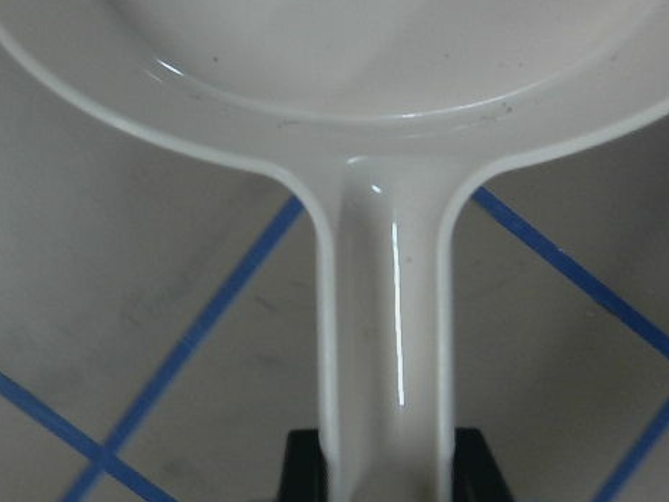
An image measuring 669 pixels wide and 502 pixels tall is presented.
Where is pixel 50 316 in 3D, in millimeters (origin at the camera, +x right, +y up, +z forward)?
(-151, -35, 355)

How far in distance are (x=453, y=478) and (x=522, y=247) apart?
0.777ft

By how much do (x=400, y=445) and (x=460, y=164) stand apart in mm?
64

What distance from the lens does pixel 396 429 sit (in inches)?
5.82

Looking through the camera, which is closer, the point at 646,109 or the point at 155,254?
the point at 646,109

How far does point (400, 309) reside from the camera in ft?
0.487

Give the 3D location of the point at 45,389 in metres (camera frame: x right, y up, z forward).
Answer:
(-0.155, -0.074, 0.357)

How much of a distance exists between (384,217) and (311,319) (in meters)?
0.219

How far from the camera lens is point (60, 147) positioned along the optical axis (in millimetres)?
348

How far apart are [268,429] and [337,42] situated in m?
0.234

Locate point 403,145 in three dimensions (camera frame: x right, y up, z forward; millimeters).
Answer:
(18, 27, 170)

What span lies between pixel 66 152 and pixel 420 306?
0.264 meters

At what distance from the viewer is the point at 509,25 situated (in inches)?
7.76

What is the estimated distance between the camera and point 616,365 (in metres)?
0.375

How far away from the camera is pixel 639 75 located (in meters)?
0.169

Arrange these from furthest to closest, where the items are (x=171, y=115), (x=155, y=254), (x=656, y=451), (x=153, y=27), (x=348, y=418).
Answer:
1. (x=656, y=451)
2. (x=155, y=254)
3. (x=153, y=27)
4. (x=171, y=115)
5. (x=348, y=418)

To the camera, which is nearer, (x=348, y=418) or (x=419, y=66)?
(x=348, y=418)

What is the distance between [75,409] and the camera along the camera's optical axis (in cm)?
35.9

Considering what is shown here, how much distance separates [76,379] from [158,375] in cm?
4.3

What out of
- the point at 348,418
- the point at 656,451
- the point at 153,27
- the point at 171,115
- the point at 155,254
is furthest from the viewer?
the point at 656,451

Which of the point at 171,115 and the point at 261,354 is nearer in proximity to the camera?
the point at 171,115

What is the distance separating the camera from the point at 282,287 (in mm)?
361

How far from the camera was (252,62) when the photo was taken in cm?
20.1
